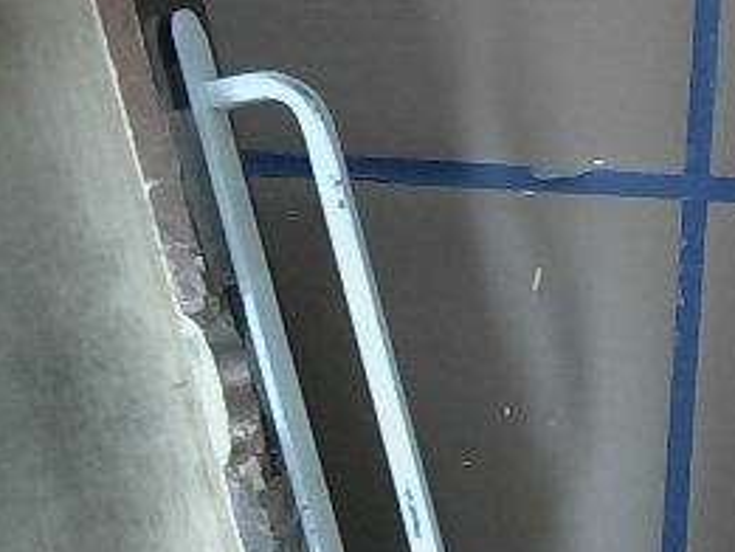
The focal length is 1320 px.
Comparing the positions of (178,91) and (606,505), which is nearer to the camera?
(178,91)

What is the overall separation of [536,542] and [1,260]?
22.8cm

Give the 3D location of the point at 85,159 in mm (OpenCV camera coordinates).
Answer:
(-83, -35, 412)

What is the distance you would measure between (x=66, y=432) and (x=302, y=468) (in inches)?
3.58

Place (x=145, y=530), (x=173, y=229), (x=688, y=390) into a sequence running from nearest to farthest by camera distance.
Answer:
(x=173, y=229) < (x=145, y=530) < (x=688, y=390)

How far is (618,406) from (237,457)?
203 mm

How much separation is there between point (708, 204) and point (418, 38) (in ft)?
0.419

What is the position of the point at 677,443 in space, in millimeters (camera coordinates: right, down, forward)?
(120, 65, 500)

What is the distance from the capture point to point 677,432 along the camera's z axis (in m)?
0.500

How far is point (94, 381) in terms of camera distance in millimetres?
416

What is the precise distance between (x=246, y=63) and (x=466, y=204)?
101mm

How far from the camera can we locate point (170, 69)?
35.8cm

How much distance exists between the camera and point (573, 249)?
50.2 cm

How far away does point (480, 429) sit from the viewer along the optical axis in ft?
1.690

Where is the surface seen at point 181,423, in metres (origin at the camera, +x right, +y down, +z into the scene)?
(-0.056, 0.045, 0.413)

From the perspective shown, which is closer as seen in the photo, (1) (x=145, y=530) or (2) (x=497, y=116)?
(1) (x=145, y=530)

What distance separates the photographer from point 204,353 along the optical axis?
0.363 m

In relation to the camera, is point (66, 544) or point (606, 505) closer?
point (66, 544)

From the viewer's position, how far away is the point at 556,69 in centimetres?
49.9

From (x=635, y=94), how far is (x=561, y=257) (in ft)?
0.224

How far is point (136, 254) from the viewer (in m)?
0.411

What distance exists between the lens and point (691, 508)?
50.1 centimetres

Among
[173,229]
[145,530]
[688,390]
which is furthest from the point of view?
[688,390]
